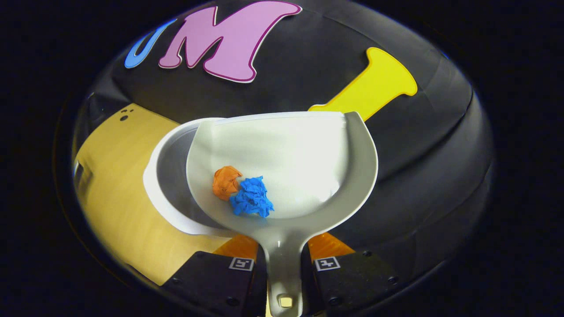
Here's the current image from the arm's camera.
* **range to the point at (244,132):** 17.5 centimetres
* **camera range to the point at (283,140):** 17.2 centimetres
* **which nearer the point at (291,143) vs the point at (279,103):** the point at (291,143)
* **measured depth of the point at (339,253):** 7.8 centimetres
* **the point at (247,136) depth value:** 17.4 centimetres
* **distance from the point at (339,253) to the point at (291,143):** 14.3 centimetres
